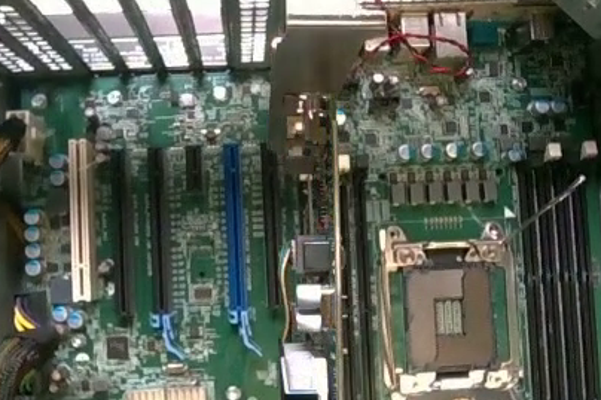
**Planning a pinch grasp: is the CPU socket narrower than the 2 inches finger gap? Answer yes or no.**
no

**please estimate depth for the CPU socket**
12.7 inches

